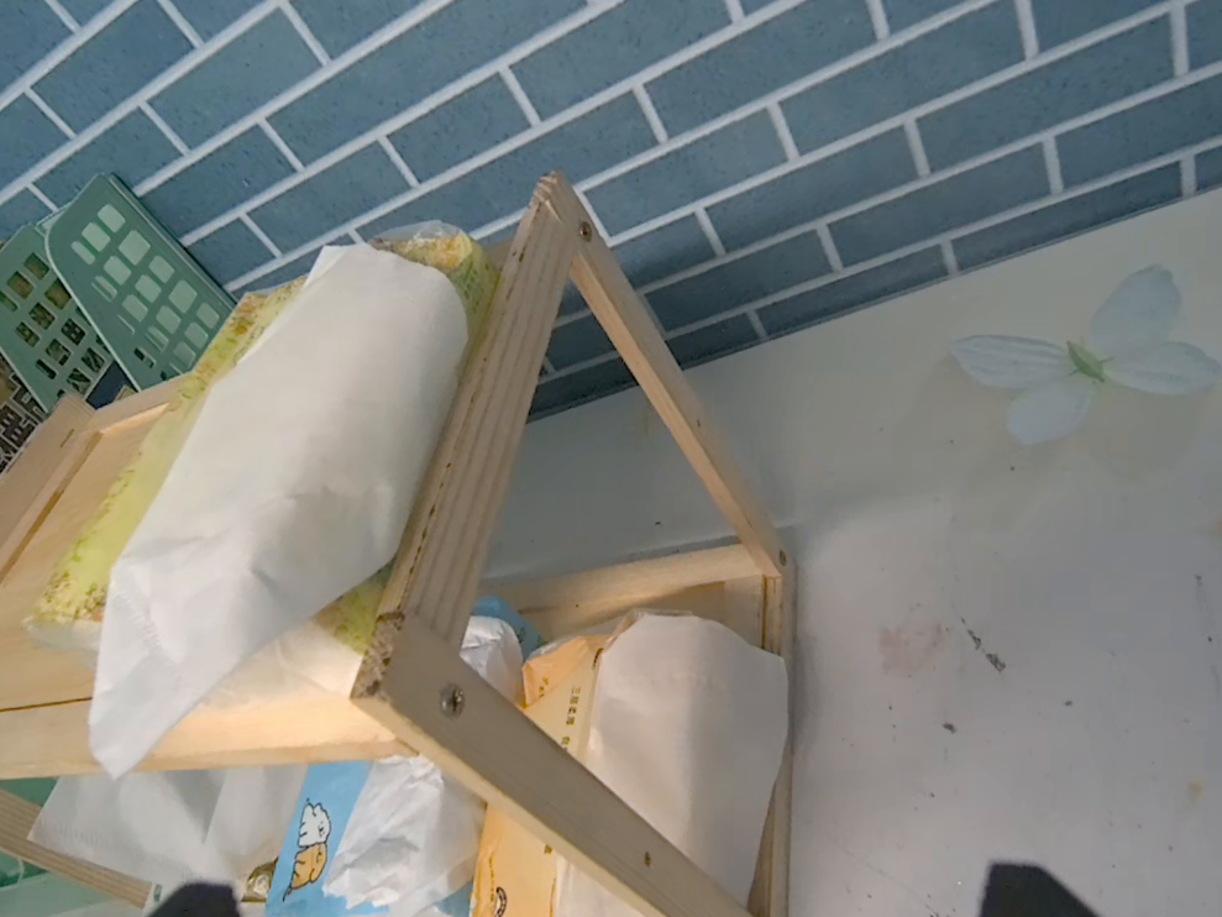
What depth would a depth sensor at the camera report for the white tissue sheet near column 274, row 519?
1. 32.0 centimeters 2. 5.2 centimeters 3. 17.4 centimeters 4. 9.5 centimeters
3

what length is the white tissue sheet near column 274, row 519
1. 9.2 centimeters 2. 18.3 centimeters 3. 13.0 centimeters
3

